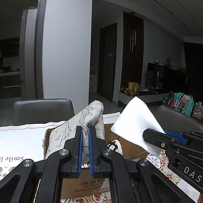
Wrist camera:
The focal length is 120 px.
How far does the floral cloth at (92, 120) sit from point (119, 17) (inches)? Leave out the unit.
116.3
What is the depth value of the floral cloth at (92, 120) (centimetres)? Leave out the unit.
12.9
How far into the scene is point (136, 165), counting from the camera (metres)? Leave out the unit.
0.069
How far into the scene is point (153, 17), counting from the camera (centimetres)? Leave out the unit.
230.9
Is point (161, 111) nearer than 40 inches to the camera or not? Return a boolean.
True
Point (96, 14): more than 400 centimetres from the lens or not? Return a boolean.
False
